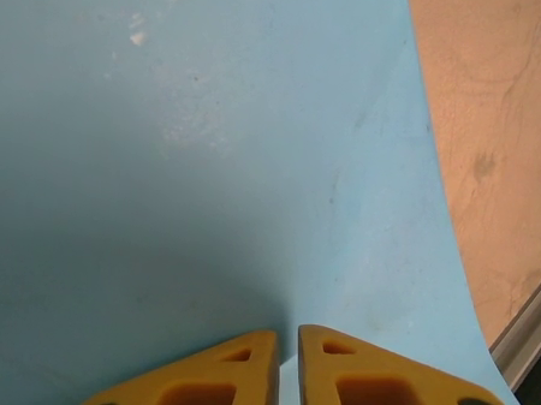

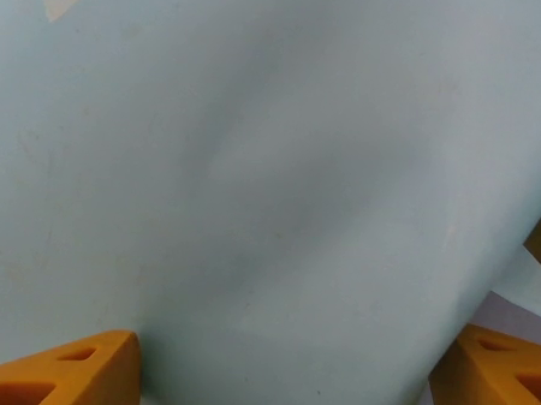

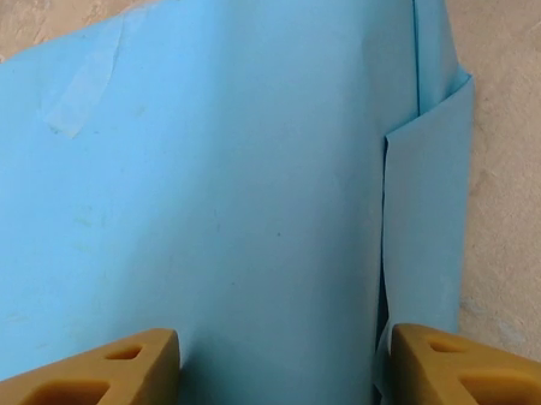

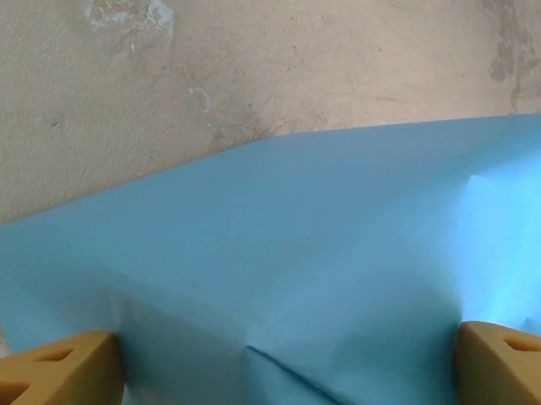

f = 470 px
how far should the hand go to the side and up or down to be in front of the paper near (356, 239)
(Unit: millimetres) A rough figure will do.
right: 14 mm, then up: 23 mm

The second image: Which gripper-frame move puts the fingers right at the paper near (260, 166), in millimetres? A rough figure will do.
left: 4 mm, then up: 37 mm, then forward: 6 mm

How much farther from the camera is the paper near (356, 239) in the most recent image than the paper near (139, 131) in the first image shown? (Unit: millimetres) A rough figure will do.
20 mm

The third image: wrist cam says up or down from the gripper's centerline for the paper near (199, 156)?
up

